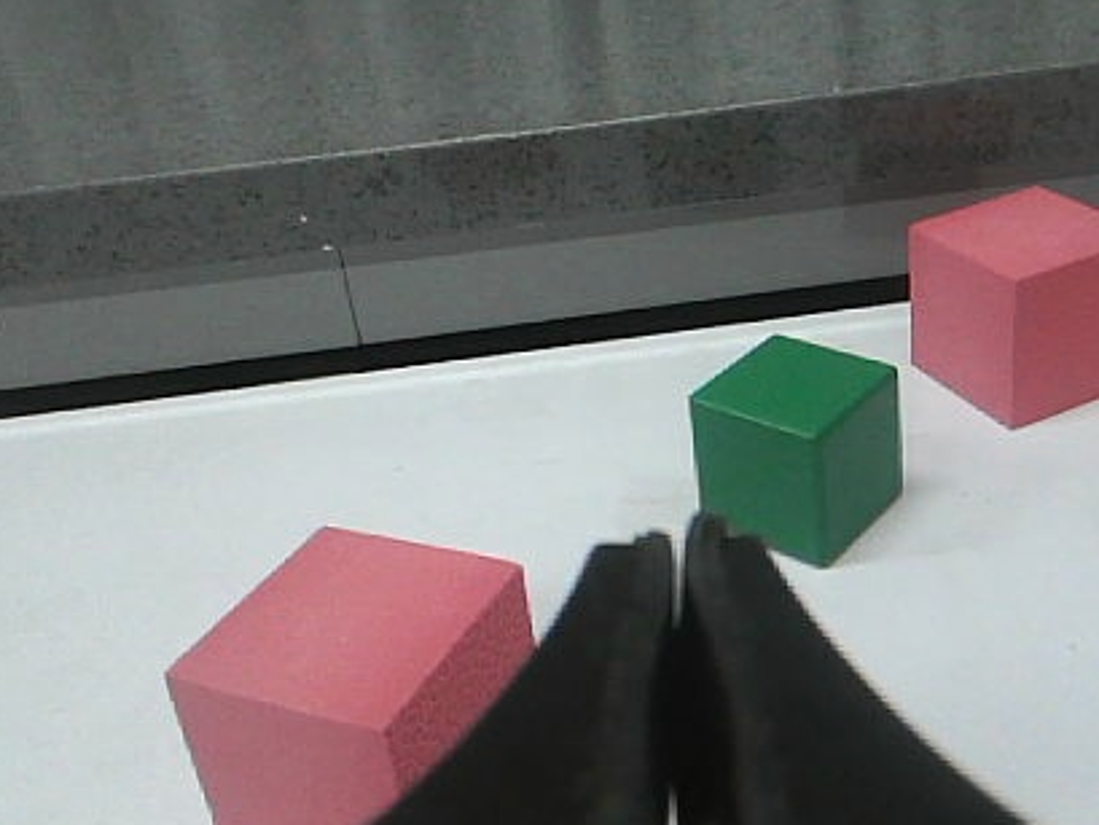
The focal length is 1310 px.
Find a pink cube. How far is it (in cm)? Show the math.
Position in the image: (334, 686)
Edge pixels: (208, 800), (476, 556)
Size in the image = √((476 - 208)² + (800 - 556)²) = 362 px
Real size ≈ 8.5 cm
Distance = focal length × real size / size in the image = 1310 × 8.5 / 362 = 30.8 cm
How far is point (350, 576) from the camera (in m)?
0.33
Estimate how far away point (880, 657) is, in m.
0.37
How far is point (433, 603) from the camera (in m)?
0.32
